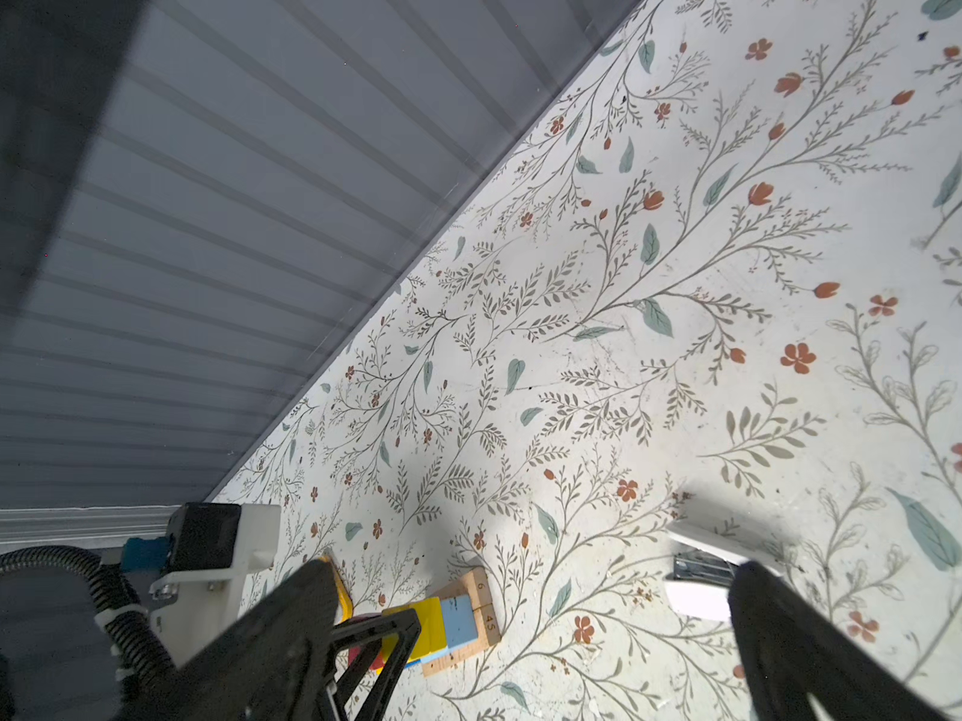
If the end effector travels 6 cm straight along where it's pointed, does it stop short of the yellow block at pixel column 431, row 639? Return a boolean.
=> true
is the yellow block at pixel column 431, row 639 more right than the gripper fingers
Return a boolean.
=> false
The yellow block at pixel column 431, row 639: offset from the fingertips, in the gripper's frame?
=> left 6.6 cm, down 19.4 cm and forward 9.9 cm
